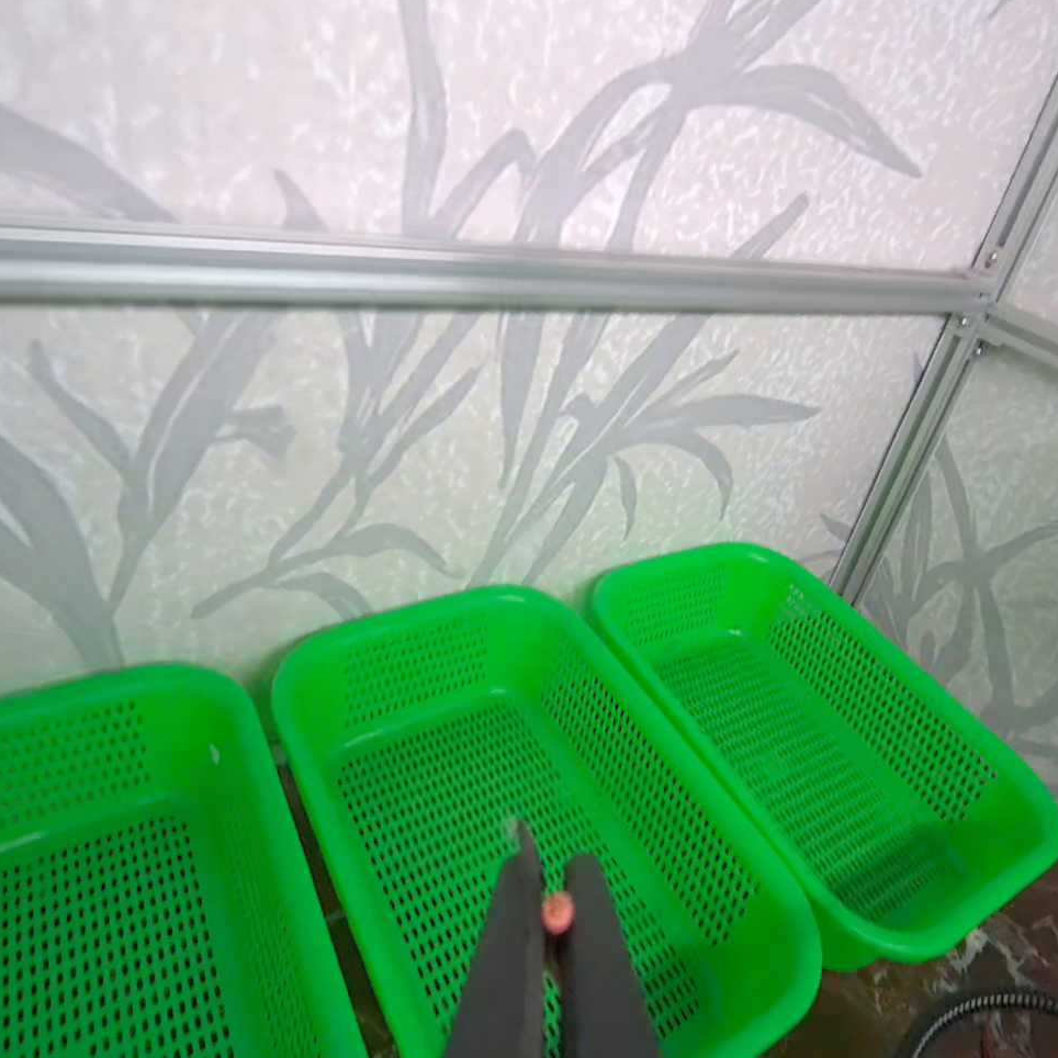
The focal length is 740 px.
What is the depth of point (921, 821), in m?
0.663
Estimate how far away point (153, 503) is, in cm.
48.6
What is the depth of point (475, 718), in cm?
66.3
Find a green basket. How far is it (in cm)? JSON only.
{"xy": [913, 823], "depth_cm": 66.4}
